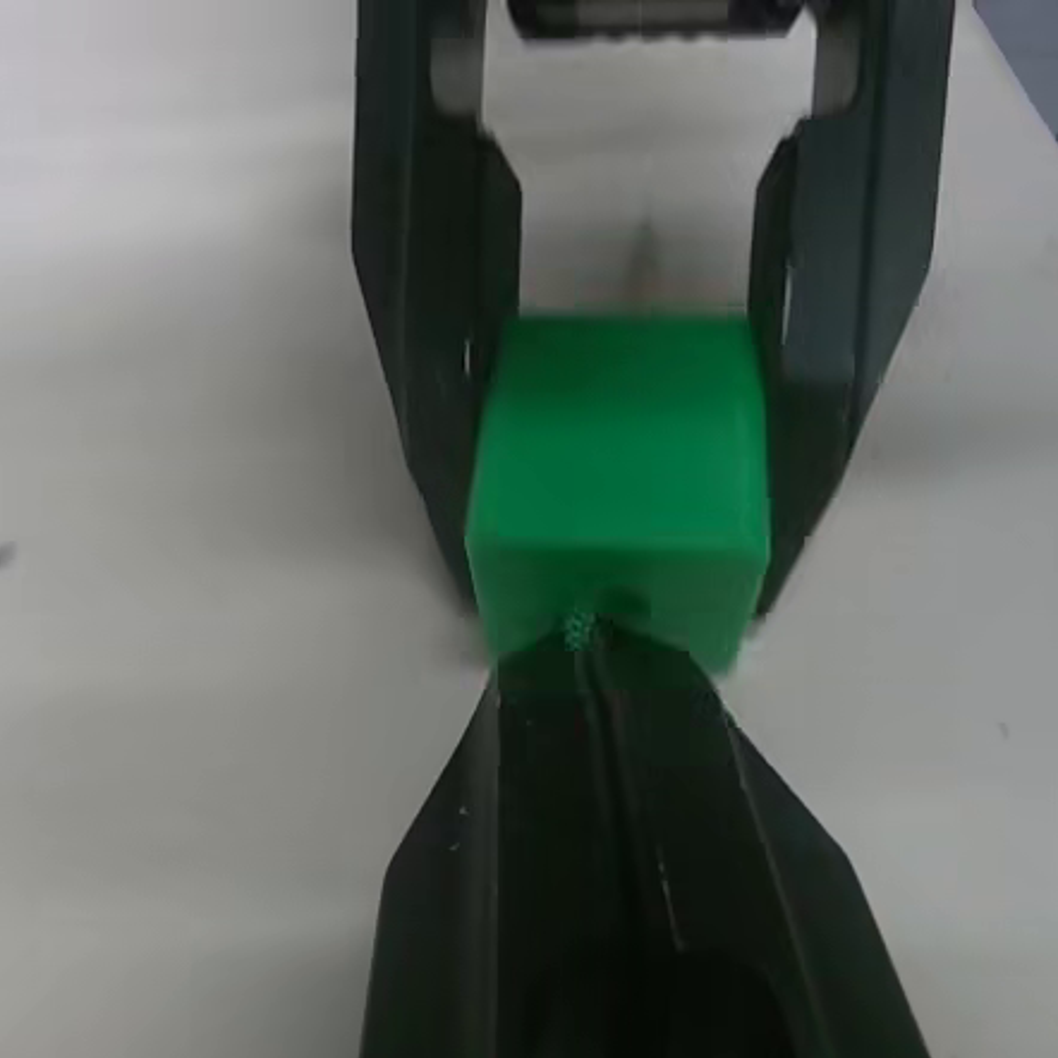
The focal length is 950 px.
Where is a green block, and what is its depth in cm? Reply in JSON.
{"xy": [618, 508], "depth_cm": 8.7}
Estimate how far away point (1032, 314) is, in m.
0.133
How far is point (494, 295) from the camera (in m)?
0.099
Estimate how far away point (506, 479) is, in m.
0.089
